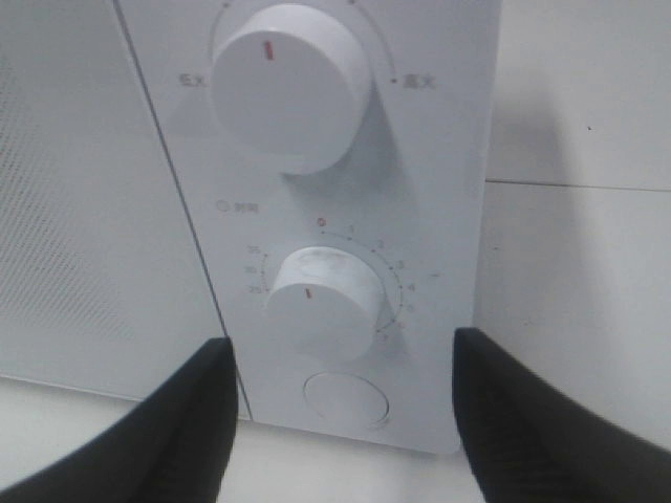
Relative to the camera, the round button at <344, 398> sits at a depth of 21.4 cm.
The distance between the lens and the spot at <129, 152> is 16.2 cm.
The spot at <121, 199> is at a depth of 17.6 cm.
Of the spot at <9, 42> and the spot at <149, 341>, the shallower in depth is the spot at <9, 42>.
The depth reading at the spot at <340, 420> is 22.5 cm.
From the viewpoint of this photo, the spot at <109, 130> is 15.9 cm away.
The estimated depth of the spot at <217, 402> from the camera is 10.3 cm.
